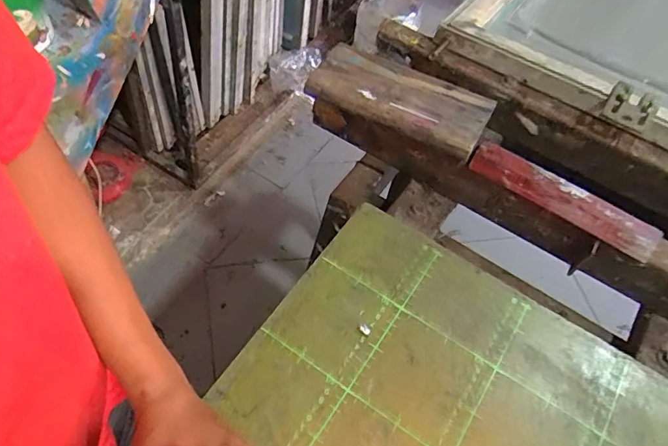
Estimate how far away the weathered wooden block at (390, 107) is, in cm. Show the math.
Edges: (319, 65), (482, 136)
Actual span ≈ 20.2 cm
Span in pixels = √((482 − 319)² + (136 − 65)²) = 178 px
Focal length ≈ 480 px
Depth = focal length × actual span / span in pixels = 480 × 20.2 / 178 = 54.5 cm
